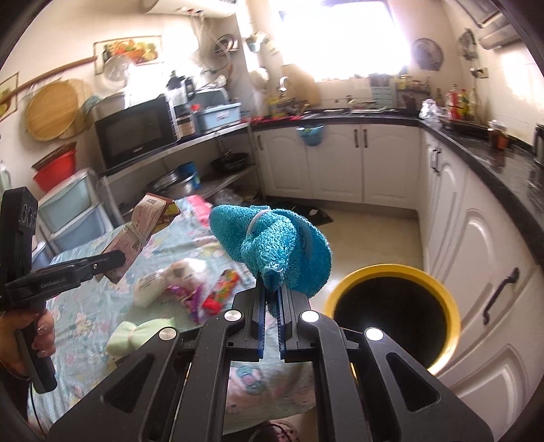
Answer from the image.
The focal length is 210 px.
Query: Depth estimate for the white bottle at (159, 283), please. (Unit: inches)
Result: About 13.5 in.
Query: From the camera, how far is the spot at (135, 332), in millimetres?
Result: About 251 mm.
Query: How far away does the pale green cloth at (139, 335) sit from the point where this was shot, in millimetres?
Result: About 246 mm.
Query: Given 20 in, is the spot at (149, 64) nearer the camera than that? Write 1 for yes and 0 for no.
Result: 0
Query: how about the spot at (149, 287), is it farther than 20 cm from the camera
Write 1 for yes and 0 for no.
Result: 1
